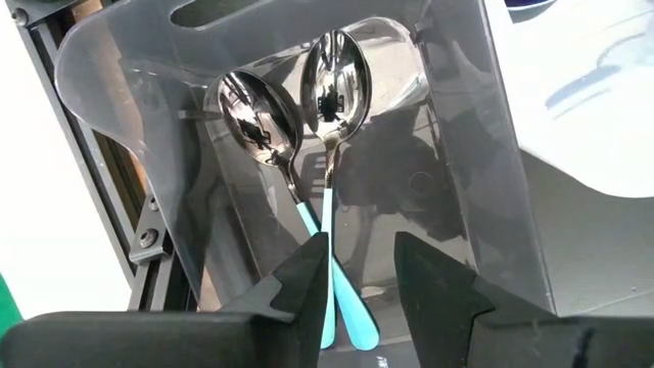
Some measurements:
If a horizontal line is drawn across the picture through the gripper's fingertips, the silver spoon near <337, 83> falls above it.
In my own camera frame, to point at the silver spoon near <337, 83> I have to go up.
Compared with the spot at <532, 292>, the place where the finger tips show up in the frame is higher.
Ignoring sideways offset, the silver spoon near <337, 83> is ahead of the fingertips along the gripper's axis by 3in.
